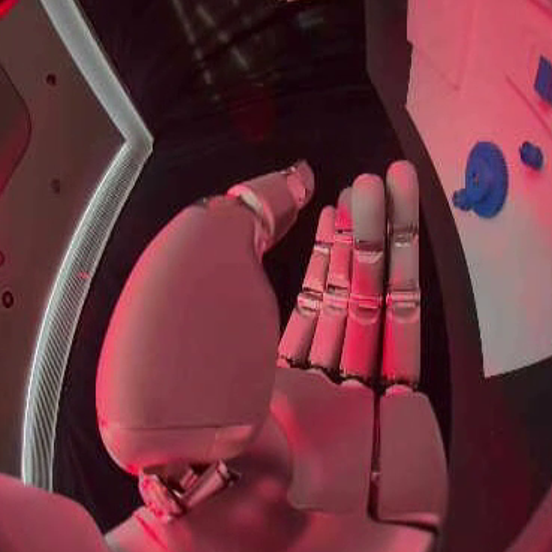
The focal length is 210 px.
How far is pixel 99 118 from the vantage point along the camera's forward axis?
103.6 cm

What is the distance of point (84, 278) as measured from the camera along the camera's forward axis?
3.614 feet

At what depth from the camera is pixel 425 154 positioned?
26.9 centimetres

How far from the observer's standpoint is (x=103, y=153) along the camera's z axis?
3.658 feet

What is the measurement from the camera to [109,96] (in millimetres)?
1060

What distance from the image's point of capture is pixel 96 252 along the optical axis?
3.810ft

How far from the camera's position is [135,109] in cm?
124.6

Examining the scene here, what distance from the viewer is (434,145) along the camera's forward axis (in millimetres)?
226

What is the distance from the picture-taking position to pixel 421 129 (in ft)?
0.857

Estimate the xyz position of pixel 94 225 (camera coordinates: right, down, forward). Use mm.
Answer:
(-1369, -272, 1138)
